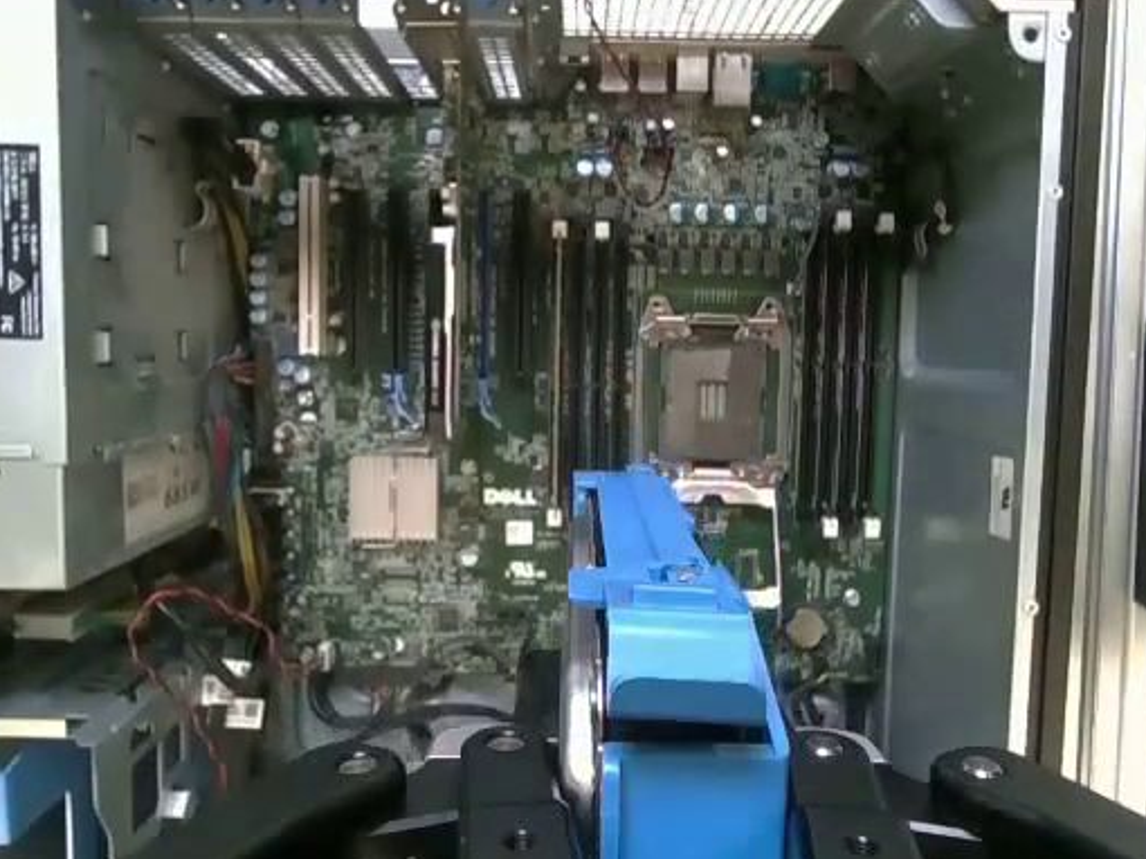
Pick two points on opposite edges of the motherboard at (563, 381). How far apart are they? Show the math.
Actual size ≈ 31.3 cm
Endpoints: (268, 390), (892, 373)
Size in pixels = √((892 - 268)² + (390 - 373)²) = 624 px
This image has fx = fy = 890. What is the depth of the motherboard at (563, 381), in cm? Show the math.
Distance from the camera = focal length · actual size / size in pixels = 890 · 31.3 / 624 = 44.6 cm
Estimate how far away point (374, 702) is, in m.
0.462
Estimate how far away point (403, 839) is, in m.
0.102
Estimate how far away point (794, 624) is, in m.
0.453
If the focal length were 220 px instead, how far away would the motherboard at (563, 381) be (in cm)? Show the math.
Distance from the camera = focal length · actual size / size in pixels = 220 · 31.3 / 624 = 11.0 cm
